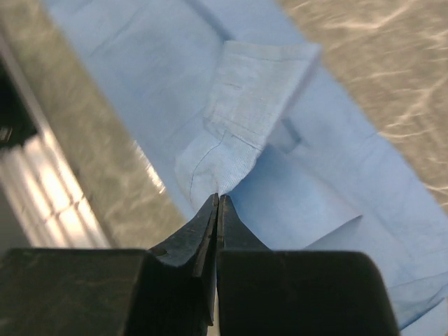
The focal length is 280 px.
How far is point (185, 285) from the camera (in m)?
0.052
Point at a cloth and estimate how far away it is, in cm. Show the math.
Location: (330, 185)
Edge pixels: (183, 213), (343, 90)
Apparent size = √((343 - 183)² + (213 - 90)²) = 202 px
Real size ≈ 26.2 cm
Depth = focal length × real size / apparent size = 280 × 26.2 / 202 = 36.3 cm
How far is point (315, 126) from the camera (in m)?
0.354
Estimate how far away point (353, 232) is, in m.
0.351
